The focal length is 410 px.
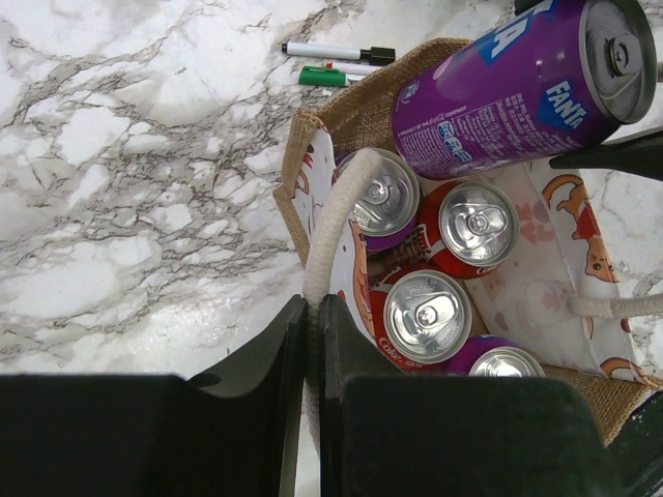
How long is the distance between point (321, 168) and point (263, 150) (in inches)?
6.28

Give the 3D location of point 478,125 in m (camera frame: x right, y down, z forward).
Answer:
(0.066, -0.059, 0.187)

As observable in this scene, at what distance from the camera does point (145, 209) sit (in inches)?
12.89

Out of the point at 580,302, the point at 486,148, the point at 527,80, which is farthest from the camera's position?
the point at 580,302

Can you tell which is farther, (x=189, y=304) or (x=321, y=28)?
(x=321, y=28)

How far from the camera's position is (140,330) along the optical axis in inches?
12.38

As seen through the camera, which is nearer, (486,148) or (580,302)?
(486,148)

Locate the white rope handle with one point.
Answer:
(332, 233)

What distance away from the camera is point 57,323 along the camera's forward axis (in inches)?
12.02

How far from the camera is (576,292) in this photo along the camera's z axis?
24.3 cm

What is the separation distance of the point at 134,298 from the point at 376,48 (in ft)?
0.991

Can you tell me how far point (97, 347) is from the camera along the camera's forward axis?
1.010ft

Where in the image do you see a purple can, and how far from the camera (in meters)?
[378,192], 0.240 meters

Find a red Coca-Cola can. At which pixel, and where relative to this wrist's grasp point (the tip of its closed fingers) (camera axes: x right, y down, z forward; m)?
[427,310], offset (0.060, 0.014, 0.085)

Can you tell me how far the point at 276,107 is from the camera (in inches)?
14.08

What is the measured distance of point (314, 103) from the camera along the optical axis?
36.4cm

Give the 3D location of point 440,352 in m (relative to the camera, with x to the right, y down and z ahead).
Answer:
(0.060, 0.056, 0.231)

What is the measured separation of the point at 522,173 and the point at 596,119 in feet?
0.386

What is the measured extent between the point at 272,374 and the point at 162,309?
271 millimetres

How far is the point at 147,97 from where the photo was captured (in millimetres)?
340
